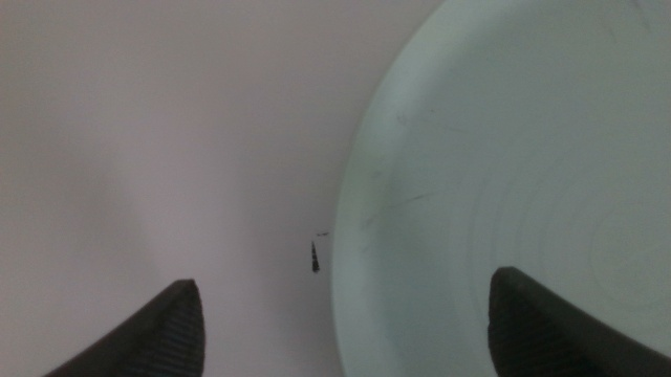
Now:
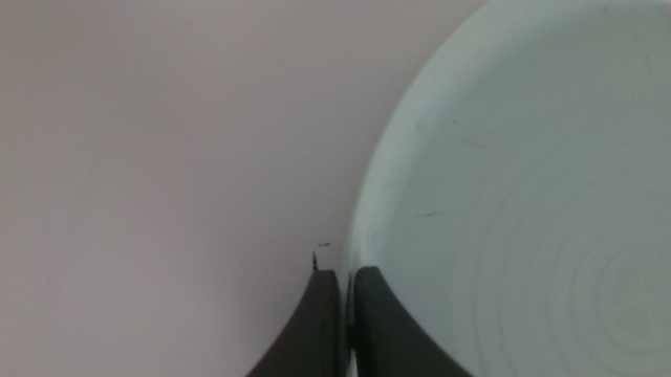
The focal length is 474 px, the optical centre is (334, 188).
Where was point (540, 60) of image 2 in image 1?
[516, 62]
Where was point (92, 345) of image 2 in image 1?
hidden
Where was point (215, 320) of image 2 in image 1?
[226, 309]
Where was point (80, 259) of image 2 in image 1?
[104, 256]
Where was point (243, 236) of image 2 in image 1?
[249, 231]
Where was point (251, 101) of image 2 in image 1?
[252, 109]
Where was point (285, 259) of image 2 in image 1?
[288, 251]
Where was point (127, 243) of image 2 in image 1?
[145, 241]
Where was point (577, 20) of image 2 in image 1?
[549, 24]
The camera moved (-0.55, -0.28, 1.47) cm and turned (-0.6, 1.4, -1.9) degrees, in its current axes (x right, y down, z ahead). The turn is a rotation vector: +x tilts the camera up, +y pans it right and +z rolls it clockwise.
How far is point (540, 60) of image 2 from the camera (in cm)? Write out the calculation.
In image 1: (516, 62)
Lens distortion: small
With the camera's turn undone = (516, 62) rotated by (0.6, -1.4, 1.9) degrees = (507, 64)
Disparity in x = 507 - 540 = -33 px
Pixels from centre = 507 - 334 = 173 px
Depth = (focal length * move right - pixels from centre * move ahead) / disparity = (474 * (-0.55) - 173 * 1.47) / (-33) = (-260.7 - 254.31) / (-33) = -515.01 / (-33) = 15.6 cm
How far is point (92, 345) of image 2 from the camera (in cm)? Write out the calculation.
In image 1: hidden, so can't triangulate
Estimated depth: about 14.0 cm
